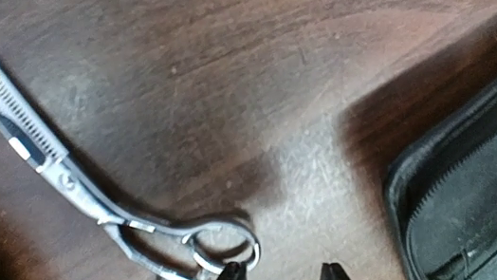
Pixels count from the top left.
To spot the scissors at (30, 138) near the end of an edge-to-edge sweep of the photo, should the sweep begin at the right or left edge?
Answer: Right
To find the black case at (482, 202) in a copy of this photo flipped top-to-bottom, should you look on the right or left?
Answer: Right
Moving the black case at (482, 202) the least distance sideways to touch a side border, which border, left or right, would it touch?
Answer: Right
